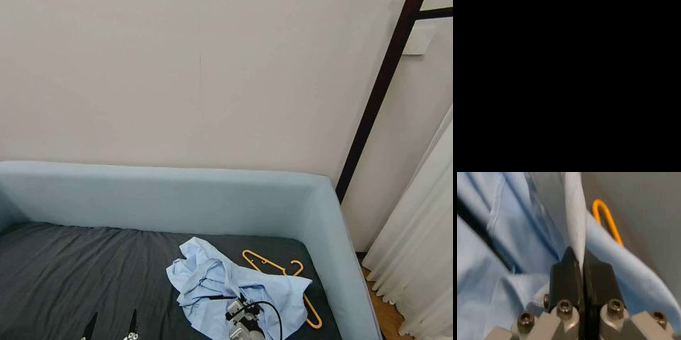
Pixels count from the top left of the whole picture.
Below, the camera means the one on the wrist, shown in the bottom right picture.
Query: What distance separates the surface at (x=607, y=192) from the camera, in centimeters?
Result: approximately 50.4 cm
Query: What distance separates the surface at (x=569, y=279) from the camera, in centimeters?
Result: approximately 10.9 cm
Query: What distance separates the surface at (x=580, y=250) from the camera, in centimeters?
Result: approximately 12.5 cm
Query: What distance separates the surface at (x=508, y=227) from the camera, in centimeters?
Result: approximately 19.6 cm
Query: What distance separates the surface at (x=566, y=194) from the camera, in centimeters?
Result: approximately 12.8 cm
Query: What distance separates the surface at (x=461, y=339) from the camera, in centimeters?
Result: approximately 14.0 cm
